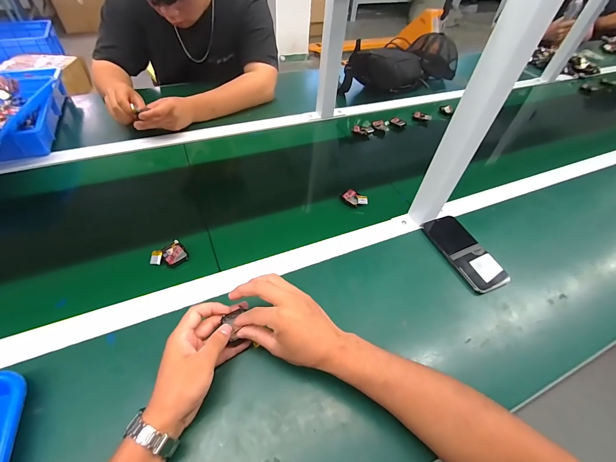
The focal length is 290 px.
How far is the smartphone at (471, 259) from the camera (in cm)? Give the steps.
Opposite edges: (433, 219), (496, 288)
Actual size parallel to the image plane ≈ 17.1 cm
Size in the image = √((496 - 433)² + (288 - 219)²) = 93 px
Distance = focal length · actual size / size in the image = 290 · 17.1 / 93 = 53.3 cm
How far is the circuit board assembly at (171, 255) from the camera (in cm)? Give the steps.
Opposite edges: (149, 264), (184, 246)
Actual size parallel to the image plane ≈ 6.5 cm
Size in the image = √((184 - 149)² + (264 - 246)²) = 39 px
Distance = focal length · actual size / size in the image = 290 · 6.5 / 39 = 48.3 cm
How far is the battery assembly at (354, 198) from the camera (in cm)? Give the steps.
Opposite edges: (342, 193), (366, 205)
Actual size parallel to the image plane ≈ 5.6 cm
Size in the image = √((366 - 342)² + (205 - 193)²) = 27 px
Distance = focal length · actual size / size in the image = 290 · 5.6 / 27 = 60.1 cm
